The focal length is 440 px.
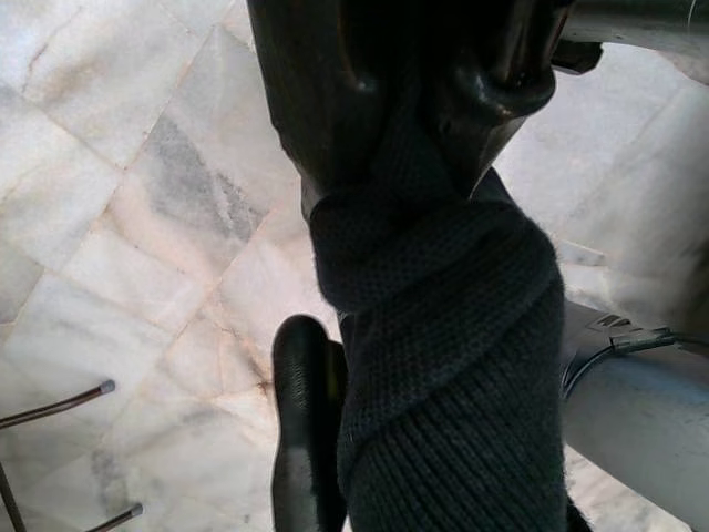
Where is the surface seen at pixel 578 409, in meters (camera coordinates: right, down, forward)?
(0.128, 0.076, 0.250)

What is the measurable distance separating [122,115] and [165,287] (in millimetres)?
315

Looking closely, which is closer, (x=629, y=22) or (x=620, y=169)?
(x=629, y=22)

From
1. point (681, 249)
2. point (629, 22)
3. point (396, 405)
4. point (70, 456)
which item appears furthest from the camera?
point (70, 456)

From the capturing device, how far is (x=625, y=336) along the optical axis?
0.807ft

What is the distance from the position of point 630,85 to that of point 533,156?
0.597 feet

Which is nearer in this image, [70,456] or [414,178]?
[414,178]

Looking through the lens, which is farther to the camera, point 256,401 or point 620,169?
point 256,401

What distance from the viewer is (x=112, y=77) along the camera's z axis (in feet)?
2.287

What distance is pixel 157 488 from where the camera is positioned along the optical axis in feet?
3.581

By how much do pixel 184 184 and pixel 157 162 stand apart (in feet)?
0.181

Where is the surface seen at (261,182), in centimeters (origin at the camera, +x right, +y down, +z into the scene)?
(-16.1, -16.2, 77.5)

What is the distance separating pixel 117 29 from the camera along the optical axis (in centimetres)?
67.0

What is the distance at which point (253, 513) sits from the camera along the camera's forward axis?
114.1 cm

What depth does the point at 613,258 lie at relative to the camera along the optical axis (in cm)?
84.4

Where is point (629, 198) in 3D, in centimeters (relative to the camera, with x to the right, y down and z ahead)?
(50.0, -13.8, 79.5)

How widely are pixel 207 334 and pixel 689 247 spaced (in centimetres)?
96.4

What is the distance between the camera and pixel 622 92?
71.4 cm

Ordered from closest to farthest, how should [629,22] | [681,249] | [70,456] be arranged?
[629,22] < [681,249] < [70,456]

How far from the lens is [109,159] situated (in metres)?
0.749

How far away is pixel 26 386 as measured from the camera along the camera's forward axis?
0.941 m

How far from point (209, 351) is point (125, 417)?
275mm

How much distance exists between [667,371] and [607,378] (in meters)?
0.028
